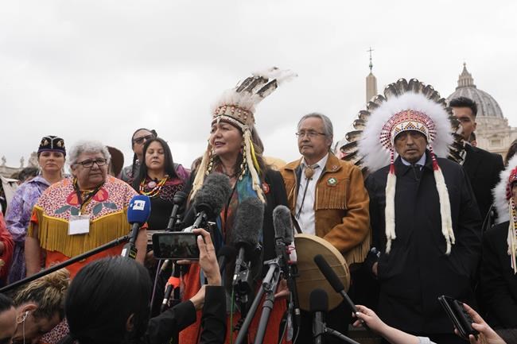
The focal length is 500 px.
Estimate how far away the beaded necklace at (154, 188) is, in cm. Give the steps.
Edges: (139, 186), (166, 181)
Actual size parallel to the image plane ≈ 15.9 cm
Apparent size = sqrt((166 - 139)^2 + (186 - 181)^2) = 27 px
Distance from the camera = focal length * actual size / apparent size = 500 * 15.9 / 27 = 294.4 cm
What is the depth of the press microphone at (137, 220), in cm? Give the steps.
Edges: (143, 194), (126, 257)
Actual size parallel to the image plane ≈ 21.5 cm
Apparent size = sqrt((143 - 126)^2 + (257 - 194)^2) = 65 px
Distance from the camera = focal length * actual size / apparent size = 500 * 21.5 / 65 = 165.4 cm
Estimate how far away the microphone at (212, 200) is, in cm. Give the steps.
Edges: (224, 174), (194, 227)
Actual size parallel to the image plane ≈ 21.5 cm
Apparent size = sqrt((224 - 194)^2 + (227 - 174)^2) = 61 px
Distance from the camera = focal length * actual size / apparent size = 500 * 21.5 / 61 = 176.2 cm
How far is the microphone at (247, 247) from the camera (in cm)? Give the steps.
Edges: (247, 198), (241, 289)
Actual size parallel to the image plane ≈ 30.9 cm
Apparent size = sqrt((247 - 241)^2 + (289 - 198)^2) = 91 px
Distance from the camera = focal length * actual size / apparent size = 500 * 30.9 / 91 = 169.8 cm
